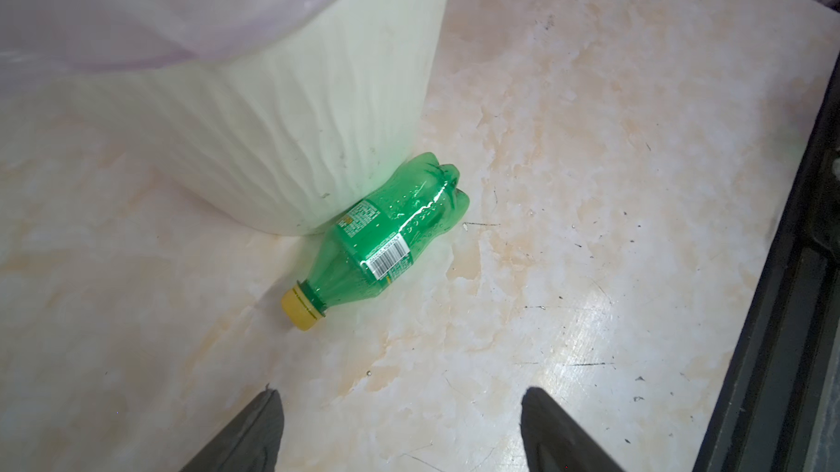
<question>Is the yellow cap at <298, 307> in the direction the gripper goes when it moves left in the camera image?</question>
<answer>yes</answer>
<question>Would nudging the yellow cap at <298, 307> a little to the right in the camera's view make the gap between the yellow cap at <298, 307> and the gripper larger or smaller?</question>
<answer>smaller</answer>
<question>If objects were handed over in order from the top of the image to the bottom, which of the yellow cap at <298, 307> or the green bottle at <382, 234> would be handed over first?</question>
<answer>the green bottle</answer>
